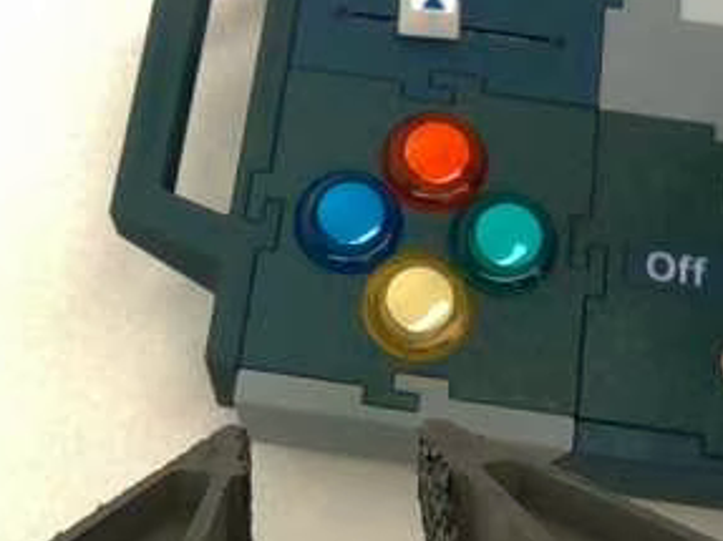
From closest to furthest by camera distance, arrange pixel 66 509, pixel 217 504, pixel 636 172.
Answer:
pixel 217 504 → pixel 636 172 → pixel 66 509

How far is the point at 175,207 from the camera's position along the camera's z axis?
0.332 meters

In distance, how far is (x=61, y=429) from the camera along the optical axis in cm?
39.5

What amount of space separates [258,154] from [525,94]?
87 mm

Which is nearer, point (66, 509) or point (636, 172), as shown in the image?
point (636, 172)

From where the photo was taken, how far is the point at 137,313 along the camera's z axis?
1.343ft

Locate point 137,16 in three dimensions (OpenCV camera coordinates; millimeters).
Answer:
(-93, -105, 446)

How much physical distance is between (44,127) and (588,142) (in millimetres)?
213

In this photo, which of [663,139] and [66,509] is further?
[66,509]

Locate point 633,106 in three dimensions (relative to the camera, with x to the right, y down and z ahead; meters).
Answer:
(0.085, -0.052, 0.354)

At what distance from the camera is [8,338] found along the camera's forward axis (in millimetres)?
402

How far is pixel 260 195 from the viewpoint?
33.4 centimetres

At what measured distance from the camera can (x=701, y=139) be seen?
0.352 m

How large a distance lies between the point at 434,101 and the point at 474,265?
56 millimetres

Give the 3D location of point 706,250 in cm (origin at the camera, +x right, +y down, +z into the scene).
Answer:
(10.4, -0.6, 34.1)

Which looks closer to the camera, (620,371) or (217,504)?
(217,504)

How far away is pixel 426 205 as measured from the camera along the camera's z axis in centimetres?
33.8

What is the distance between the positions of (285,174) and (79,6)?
16.3 cm

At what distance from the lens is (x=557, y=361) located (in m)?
0.327

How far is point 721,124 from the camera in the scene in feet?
1.164

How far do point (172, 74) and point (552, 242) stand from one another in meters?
0.130

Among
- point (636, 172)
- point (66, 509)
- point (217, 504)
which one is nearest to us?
point (217, 504)

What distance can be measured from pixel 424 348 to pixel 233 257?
6.3 centimetres
